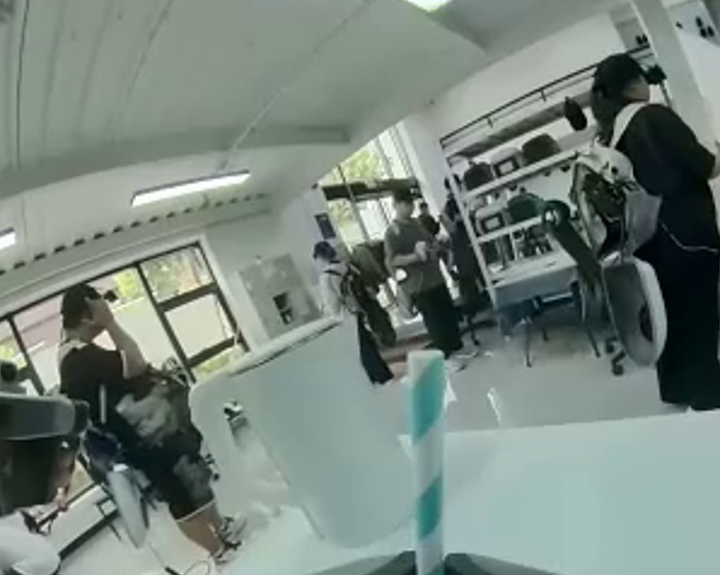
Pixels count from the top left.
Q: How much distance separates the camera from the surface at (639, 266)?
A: ~1.073 meters.
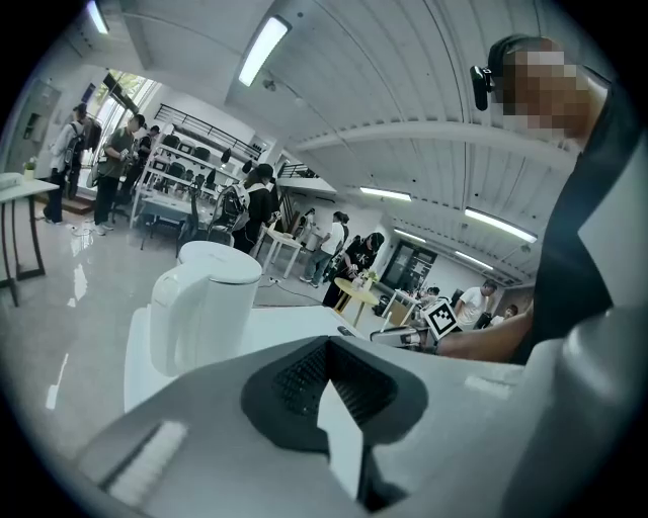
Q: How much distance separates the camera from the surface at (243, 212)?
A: ~1.205 meters.
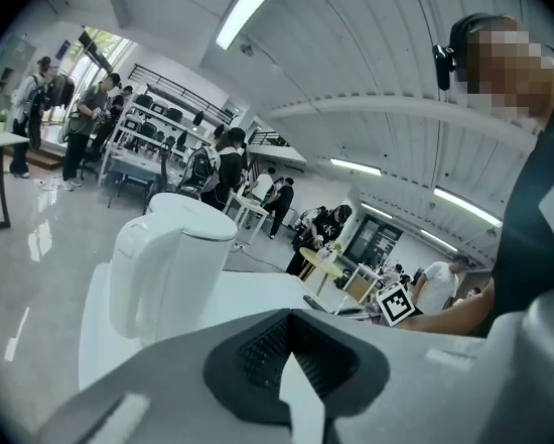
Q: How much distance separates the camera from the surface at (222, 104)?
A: ~6.682 meters.
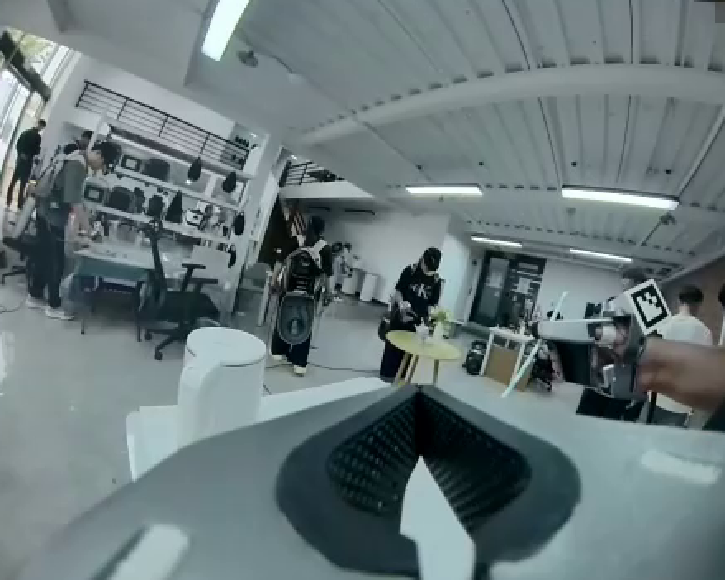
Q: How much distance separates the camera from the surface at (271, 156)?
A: ~3.281 meters.
